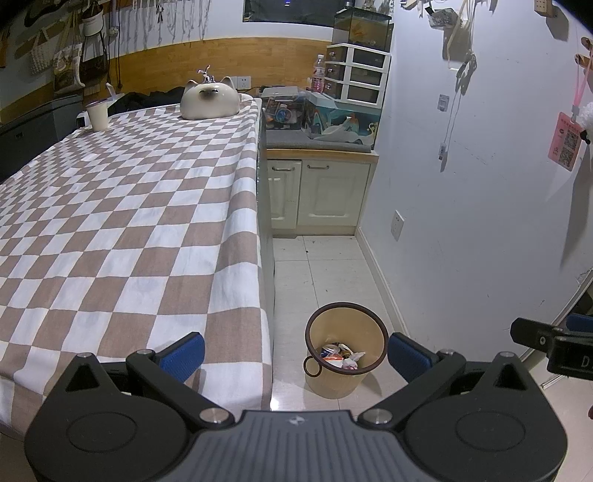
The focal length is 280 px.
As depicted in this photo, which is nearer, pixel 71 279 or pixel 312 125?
pixel 71 279

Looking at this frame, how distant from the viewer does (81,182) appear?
0.36 meters

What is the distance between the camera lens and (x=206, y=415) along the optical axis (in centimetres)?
6.0

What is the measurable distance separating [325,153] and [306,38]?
878mm

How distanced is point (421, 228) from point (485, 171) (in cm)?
38.1

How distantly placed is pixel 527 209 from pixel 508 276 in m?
0.17

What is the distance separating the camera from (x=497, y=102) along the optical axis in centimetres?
46.7

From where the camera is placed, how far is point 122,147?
0.49 metres

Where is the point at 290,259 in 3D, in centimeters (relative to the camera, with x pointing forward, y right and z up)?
(141.9, -3.0, 5.3)

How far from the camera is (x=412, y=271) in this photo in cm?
101.1

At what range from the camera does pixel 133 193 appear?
32.5cm

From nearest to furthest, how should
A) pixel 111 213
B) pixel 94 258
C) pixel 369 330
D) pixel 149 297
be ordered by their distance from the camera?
pixel 149 297, pixel 94 258, pixel 111 213, pixel 369 330

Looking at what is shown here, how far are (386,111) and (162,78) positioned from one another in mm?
1357

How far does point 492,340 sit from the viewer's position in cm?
57.5

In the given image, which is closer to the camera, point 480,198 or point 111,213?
point 111,213

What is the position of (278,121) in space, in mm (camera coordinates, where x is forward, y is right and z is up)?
(1305, -94, 783)

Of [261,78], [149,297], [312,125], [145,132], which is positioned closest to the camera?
[149,297]

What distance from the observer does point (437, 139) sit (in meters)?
0.77

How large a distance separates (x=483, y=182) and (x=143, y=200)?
0.77m

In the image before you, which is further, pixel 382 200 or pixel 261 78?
pixel 261 78

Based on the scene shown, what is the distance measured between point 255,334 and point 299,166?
3.964 ft

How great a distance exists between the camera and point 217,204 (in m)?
0.30

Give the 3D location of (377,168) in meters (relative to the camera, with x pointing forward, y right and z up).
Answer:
(1.265, 0.404, 0.502)
